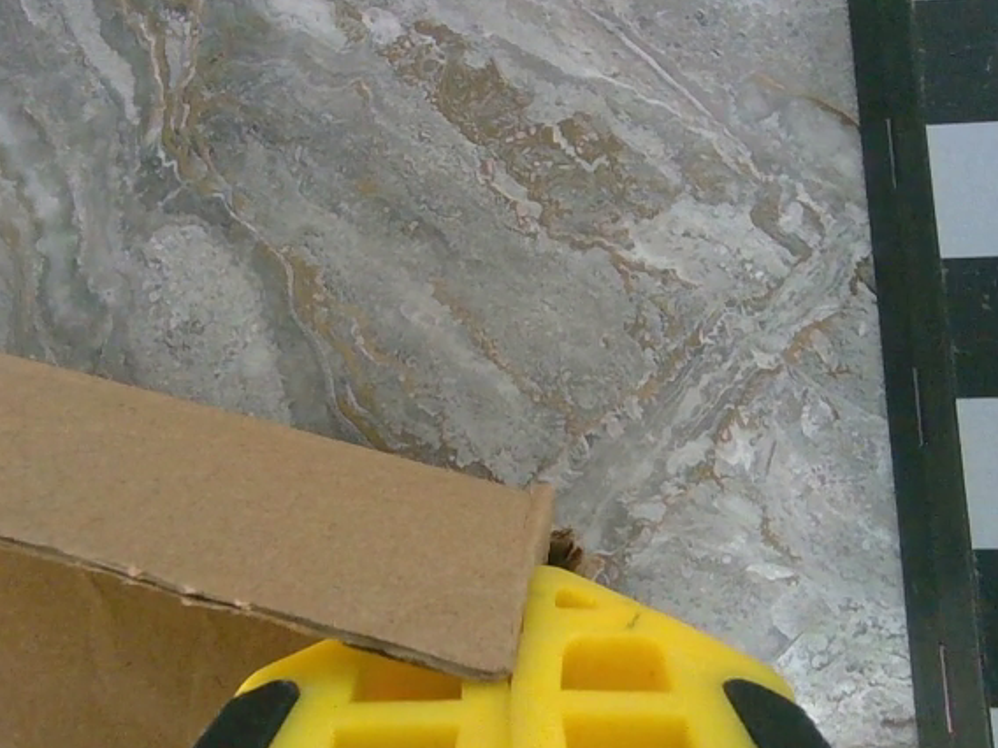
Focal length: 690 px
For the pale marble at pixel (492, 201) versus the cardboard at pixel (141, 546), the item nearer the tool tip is the cardboard.
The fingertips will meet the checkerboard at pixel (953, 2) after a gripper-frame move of 0.134 m to the right, 0.078 m up and 0.156 m forward.
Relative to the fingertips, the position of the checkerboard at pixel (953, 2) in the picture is higher.
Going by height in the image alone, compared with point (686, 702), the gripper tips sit higher.
